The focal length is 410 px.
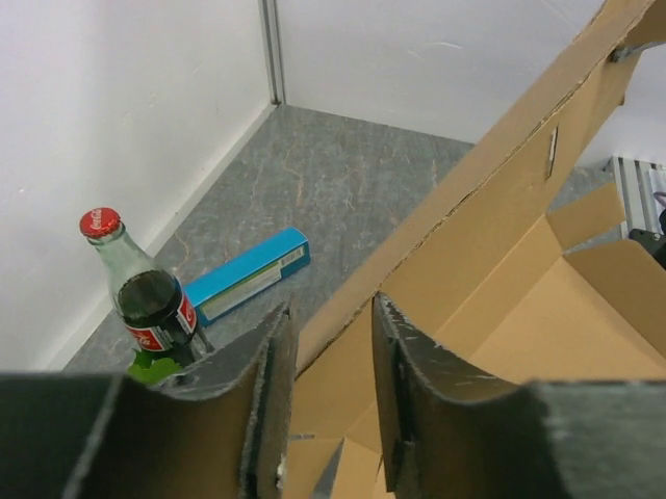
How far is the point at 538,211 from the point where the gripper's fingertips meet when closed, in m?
0.25

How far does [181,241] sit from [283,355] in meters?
0.61

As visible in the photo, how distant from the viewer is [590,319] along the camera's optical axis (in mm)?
382

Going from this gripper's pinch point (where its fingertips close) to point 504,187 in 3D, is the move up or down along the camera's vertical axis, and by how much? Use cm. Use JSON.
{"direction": "up", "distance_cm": 5.7}

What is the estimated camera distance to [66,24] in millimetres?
453

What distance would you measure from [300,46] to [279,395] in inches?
34.91

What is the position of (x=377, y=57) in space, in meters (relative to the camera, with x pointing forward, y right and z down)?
(0.808, 0.075, -0.384)

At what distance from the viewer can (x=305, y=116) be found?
0.89 meters

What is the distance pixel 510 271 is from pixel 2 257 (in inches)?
20.96

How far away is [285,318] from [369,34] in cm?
79.8

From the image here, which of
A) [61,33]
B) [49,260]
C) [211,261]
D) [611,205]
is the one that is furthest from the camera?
[211,261]

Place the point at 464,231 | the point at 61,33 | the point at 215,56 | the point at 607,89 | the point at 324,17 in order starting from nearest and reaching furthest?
the point at 464,231 → the point at 607,89 → the point at 61,33 → the point at 215,56 → the point at 324,17

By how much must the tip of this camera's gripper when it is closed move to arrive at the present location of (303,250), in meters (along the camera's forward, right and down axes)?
(0.455, -0.051, -0.020)

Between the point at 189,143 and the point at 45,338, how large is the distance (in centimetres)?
37.2

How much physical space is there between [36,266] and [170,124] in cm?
28.9

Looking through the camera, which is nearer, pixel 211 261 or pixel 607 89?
pixel 607 89

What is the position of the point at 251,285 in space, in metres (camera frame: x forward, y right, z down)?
(0.572, -0.123, 0.049)

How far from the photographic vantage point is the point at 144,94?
58.3 cm

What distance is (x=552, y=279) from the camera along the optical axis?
1.265 feet

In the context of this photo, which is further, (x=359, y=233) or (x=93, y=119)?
(x=359, y=233)

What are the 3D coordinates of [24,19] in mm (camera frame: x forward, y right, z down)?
(412, -321, -236)

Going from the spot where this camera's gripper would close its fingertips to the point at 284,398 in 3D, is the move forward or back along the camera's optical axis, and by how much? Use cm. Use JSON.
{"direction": "back", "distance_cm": 4.3}

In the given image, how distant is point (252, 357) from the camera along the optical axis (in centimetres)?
8.7

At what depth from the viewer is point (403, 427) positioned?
76 mm

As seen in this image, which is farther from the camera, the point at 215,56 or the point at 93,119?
the point at 215,56

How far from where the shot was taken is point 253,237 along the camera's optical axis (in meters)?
0.67

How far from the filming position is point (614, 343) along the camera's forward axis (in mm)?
377
